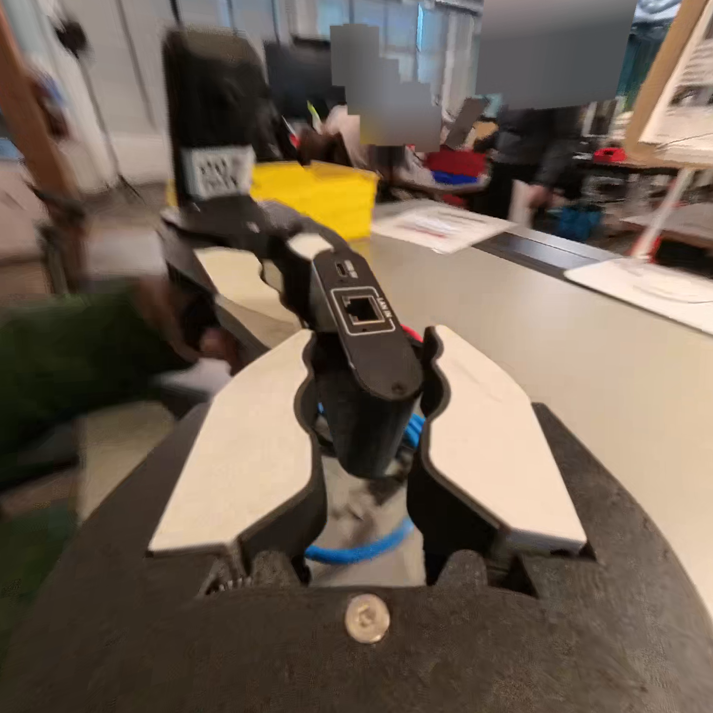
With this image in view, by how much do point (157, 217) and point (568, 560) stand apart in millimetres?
5068

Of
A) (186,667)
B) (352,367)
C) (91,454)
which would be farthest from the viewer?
(91,454)

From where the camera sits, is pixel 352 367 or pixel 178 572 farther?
pixel 352 367

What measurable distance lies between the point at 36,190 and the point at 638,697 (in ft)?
2.650

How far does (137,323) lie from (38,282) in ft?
10.886

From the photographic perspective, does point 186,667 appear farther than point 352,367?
No

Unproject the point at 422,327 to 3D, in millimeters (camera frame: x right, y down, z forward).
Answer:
(73, -32, 406)

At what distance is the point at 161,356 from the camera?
28.4cm

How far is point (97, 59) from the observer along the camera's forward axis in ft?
16.931

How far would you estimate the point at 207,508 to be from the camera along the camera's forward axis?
0.070 meters

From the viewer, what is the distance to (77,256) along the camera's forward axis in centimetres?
71.2

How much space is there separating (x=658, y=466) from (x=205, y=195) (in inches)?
13.53

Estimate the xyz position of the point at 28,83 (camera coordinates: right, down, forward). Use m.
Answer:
(-1.774, -1.483, 2.143)

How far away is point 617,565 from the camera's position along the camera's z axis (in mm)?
57

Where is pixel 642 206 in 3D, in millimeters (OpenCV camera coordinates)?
(2742, -1438, 3460)

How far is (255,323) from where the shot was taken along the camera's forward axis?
0.161 m

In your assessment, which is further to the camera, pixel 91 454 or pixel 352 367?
pixel 91 454

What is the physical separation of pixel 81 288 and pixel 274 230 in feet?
1.329

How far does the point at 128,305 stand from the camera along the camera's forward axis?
27.7 cm

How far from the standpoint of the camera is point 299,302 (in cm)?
21.9

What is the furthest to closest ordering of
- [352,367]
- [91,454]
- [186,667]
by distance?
[91,454], [352,367], [186,667]

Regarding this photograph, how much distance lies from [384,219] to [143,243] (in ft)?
1.510

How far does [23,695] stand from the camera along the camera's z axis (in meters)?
0.048
